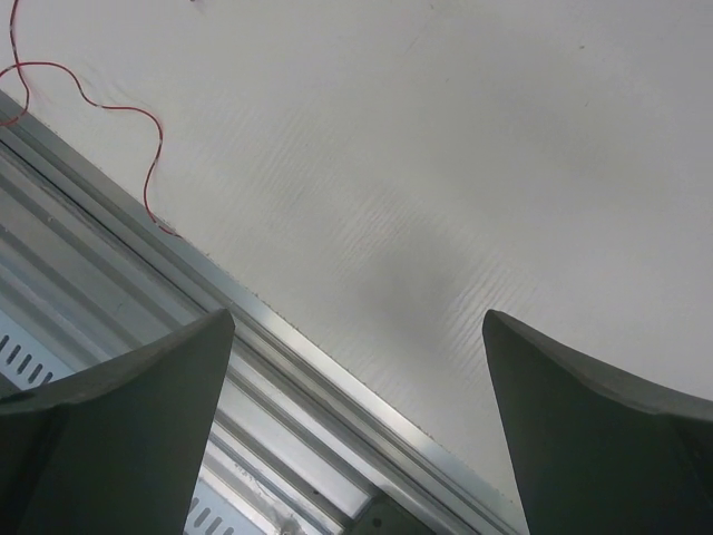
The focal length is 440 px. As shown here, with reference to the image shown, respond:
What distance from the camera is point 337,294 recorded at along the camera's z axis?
0.993ft

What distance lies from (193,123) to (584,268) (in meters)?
0.289

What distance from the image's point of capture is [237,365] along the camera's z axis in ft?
1.010

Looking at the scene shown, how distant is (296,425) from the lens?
0.305 meters

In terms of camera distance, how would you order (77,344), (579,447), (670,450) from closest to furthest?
(670,450)
(579,447)
(77,344)

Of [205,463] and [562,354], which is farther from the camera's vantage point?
[205,463]

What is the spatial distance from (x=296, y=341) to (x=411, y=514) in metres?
0.142

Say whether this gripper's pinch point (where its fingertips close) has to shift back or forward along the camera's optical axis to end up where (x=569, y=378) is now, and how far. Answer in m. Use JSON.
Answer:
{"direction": "back", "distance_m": 0.060}

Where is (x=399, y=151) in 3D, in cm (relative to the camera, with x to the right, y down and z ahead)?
(2.5, -8.0, 29.8)

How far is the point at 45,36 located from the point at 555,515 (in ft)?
1.369

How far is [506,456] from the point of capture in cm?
29.8

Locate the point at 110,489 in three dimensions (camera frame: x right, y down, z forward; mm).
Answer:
(-46, 41, 78)

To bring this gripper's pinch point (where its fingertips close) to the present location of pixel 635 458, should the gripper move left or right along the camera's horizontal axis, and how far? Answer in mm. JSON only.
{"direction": "right", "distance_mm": 44}

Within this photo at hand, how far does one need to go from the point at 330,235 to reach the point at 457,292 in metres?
0.096

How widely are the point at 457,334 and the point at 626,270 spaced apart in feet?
0.394

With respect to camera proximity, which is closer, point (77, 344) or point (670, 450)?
point (670, 450)

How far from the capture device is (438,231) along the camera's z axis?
297mm

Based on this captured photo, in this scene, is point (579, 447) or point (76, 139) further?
point (76, 139)

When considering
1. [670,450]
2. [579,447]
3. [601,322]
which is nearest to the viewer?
[670,450]

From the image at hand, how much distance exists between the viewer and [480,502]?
29.9 cm

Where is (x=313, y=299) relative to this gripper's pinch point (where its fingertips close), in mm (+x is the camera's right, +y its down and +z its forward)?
(-33, 4, 155)

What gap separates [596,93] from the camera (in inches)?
11.38

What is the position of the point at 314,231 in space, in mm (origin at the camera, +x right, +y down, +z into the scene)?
(-34, -26, 303)

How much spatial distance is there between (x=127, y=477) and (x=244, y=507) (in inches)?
10.24

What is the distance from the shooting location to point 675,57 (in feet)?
0.934

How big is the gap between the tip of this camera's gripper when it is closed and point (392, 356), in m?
0.159

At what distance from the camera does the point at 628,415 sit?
0.229 feet
